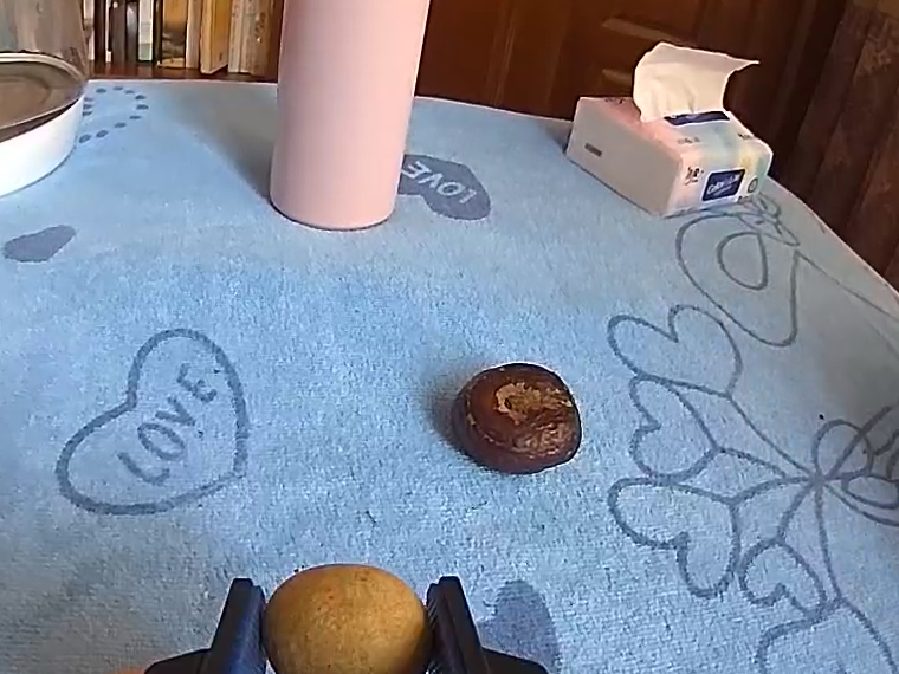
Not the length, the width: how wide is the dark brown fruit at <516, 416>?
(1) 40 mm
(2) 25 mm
1
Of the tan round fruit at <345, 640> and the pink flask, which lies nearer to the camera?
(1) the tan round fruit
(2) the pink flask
1
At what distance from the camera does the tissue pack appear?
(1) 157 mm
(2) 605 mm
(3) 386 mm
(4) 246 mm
3
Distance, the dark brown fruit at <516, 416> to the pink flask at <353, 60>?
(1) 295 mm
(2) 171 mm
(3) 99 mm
2
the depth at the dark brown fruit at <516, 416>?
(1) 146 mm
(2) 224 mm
2
